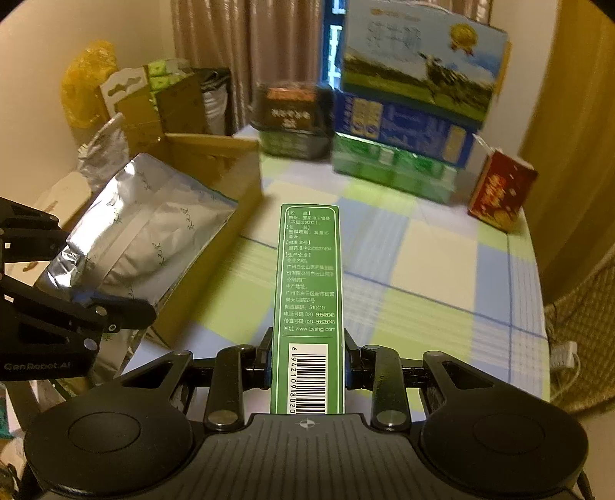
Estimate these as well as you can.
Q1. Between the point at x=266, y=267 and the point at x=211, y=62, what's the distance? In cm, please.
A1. My estimate is 174.5 centimeters.

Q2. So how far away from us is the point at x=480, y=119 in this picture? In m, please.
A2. Estimated at 0.391 meters.

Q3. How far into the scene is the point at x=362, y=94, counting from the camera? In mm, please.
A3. About 462 millimeters from the camera.

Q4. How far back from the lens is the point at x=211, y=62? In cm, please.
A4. Estimated at 144.3 centimeters.

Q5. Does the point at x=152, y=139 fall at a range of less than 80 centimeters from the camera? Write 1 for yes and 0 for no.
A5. 0

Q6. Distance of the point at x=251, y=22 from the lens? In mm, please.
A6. The depth is 1143 millimeters.

